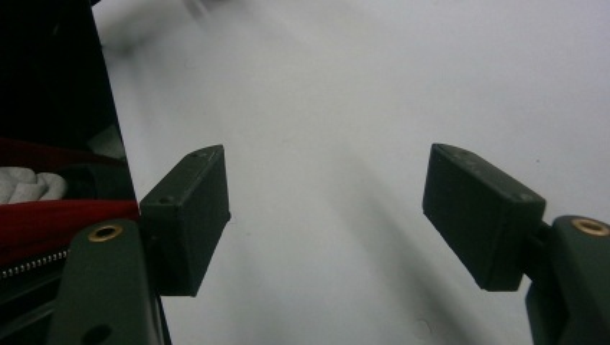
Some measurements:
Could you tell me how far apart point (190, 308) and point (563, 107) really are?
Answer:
Roughly 202 mm
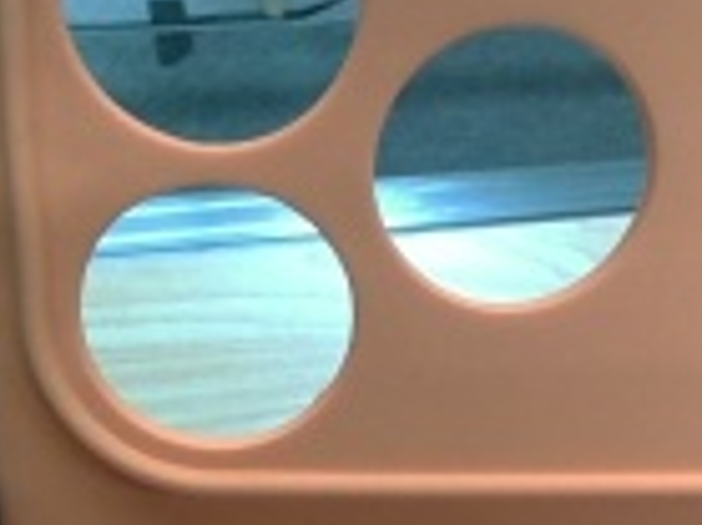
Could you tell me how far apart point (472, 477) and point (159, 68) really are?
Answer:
Roughly 1467 mm
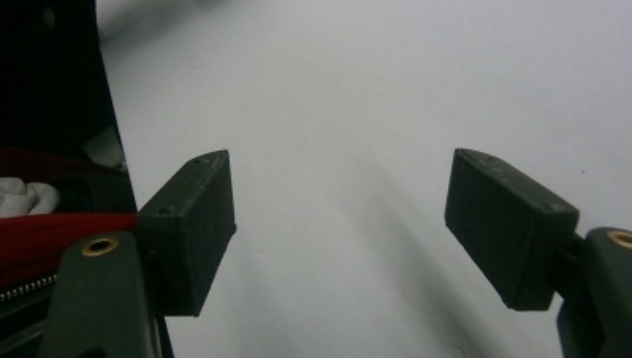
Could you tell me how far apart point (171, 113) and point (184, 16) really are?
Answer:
Roughly 139 mm
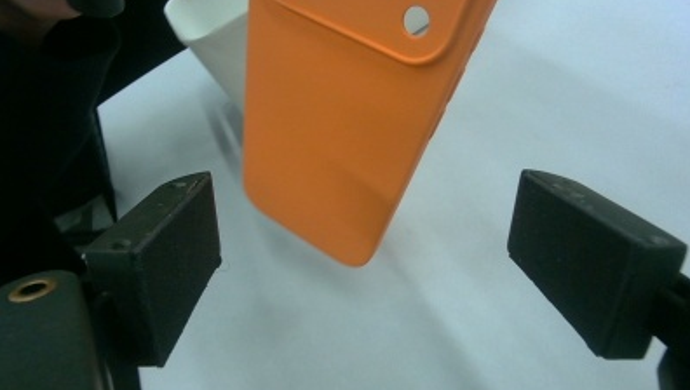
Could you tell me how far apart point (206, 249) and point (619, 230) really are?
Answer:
Roughly 87 mm
